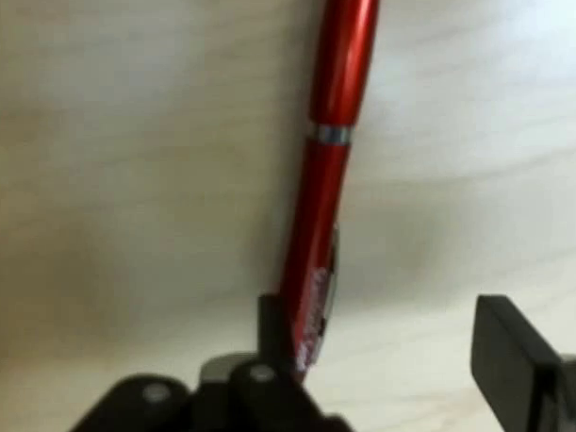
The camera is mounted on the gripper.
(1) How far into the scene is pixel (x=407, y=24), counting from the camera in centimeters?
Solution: I'd say 17 centimetres.
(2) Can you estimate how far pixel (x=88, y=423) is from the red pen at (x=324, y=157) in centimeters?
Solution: It's about 9 centimetres.
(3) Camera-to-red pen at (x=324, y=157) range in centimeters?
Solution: The camera is 17 centimetres from the red pen at (x=324, y=157).
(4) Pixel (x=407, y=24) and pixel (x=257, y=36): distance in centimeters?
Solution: Around 4 centimetres.
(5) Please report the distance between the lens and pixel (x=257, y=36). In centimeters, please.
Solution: 17 centimetres from the camera.
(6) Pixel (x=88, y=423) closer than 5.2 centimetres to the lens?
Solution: no
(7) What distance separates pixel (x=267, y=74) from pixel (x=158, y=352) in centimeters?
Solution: They're about 8 centimetres apart.
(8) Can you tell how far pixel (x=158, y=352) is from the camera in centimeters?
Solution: I'd say 20 centimetres.
